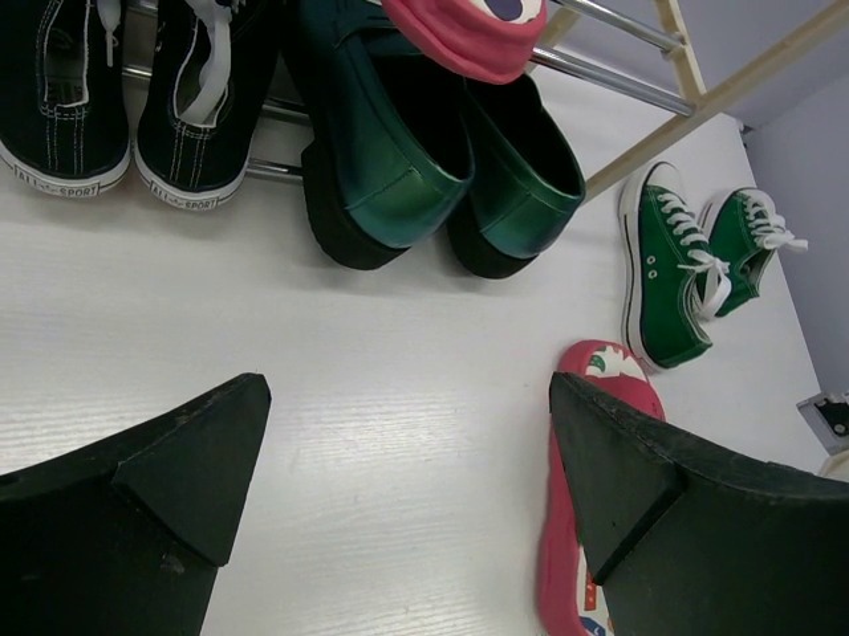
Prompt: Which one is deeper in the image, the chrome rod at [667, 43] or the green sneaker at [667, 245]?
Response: The green sneaker

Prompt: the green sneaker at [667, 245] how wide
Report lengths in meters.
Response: 0.094 m

